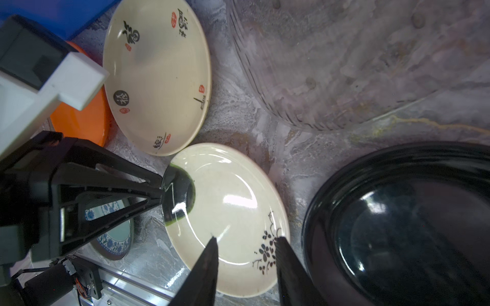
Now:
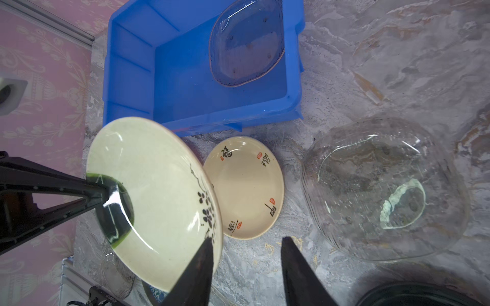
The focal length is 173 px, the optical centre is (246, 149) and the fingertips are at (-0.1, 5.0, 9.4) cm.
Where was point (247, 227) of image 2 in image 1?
[175, 136]
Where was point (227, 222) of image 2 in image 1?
[152, 140]
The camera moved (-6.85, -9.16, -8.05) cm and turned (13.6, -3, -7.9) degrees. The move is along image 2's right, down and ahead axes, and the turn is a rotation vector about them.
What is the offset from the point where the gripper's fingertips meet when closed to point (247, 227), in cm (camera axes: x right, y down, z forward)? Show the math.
Match in image 1: (175, 136)
Lens distortion: small
Without the rotation = (175, 136) rotated by (-13.6, 3, 7.9) degrees = (185, 168)
Disparity in x = 185 - 247 = -62 px
Pixels from centre = 185 - 246 = -61 px
Depth = (focal length * move right - pixels from centre * move ahead) / disparity = (173 * (-6.85) - (-61) * (-8.05)) / (-62) = (-1185.05 - 491.05) / (-62) = -1676.1 / (-62) = 27.0 cm
Right of the camera ≈ 0.2 cm
Down from the camera ≈ 11.6 cm
Offset = (right, down, depth) - fingertips = (0.2, 11.6, 27.0) - (-0.1, 5.0, 9.4) = (0.3, 6.6, 17.6) cm
Between the fingers? no
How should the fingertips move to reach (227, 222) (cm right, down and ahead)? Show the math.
Match in image 1: (152, 140)
Lens distortion: small
Without the rotation = (152, 140) rotated by (-13.6, 3, 7.9) degrees = (162, 169)
Disparity in x = 162 - 227 = -65 px
Pixels from centre = 162 - 246 = -84 px
Depth = (focal length * move right - pixels from centre * move ahead) / disparity = (173 * (-6.85) - (-84) * (-8.05)) / (-65) = (-1185.05 - 676.2) / (-65) = -1861.25 / (-65) = 28.6 cm
Right of the camera ≈ -3.2 cm
Down from the camera ≈ 11.4 cm
Offset = (right, down, depth) - fingertips = (-3.2, 11.4, 28.6) - (-0.1, 5.0, 9.4) = (-3.1, 6.4, 19.2) cm
Between the fingers? no
